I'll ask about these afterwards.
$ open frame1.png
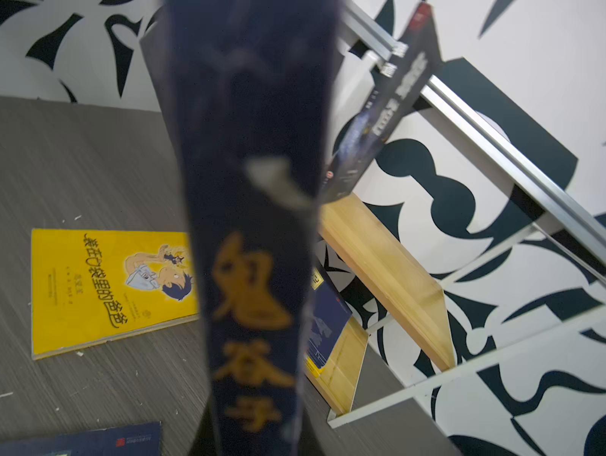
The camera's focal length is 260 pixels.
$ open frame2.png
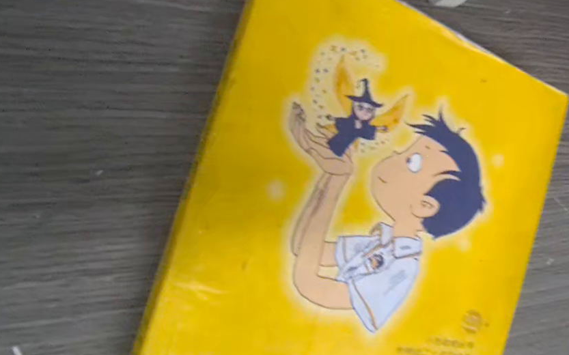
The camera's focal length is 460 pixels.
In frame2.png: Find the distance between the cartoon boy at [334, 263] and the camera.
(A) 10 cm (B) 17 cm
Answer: (B)
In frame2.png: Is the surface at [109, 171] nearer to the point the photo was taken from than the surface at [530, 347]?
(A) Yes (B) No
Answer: (A)
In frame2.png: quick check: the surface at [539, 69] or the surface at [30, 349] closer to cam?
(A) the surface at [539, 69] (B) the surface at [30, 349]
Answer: (B)
